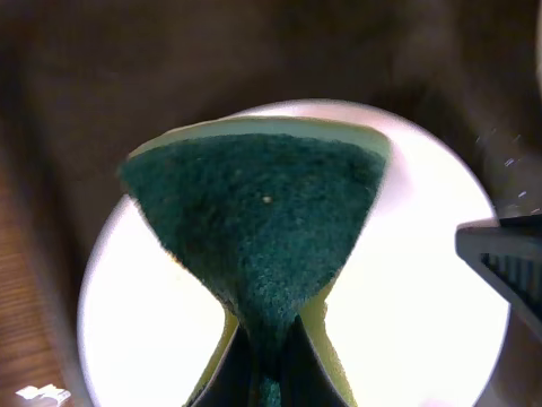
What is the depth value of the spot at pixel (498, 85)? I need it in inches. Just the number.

6.9

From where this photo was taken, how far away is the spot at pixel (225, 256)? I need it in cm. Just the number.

8.1

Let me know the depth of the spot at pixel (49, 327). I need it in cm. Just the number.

16.5

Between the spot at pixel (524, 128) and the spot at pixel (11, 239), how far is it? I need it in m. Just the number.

0.245

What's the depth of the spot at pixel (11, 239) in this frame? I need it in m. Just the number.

0.156

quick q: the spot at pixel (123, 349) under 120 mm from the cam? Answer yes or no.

no

